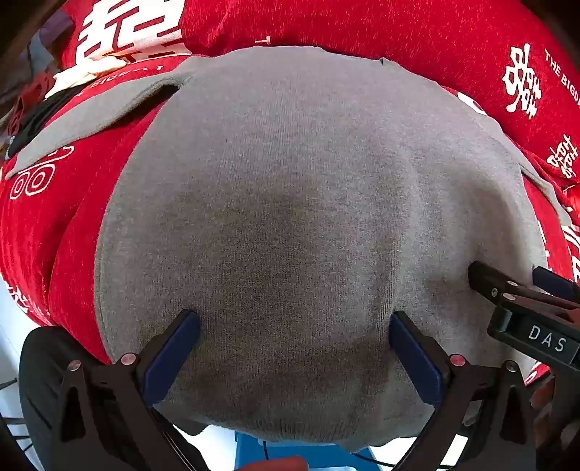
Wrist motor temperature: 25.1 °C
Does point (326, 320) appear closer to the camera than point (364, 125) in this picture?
yes

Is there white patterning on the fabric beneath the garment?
Yes, the fabric beneath the garment has white patterns on it.

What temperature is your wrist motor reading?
25.1 °C

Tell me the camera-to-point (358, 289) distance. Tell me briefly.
Approximately 108 millimetres.

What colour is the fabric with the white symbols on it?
The fabric with the white symbols is red.

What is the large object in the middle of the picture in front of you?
It is a long-sleeved knit top spread out flat.

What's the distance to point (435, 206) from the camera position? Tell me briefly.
It's 128 millimetres away.

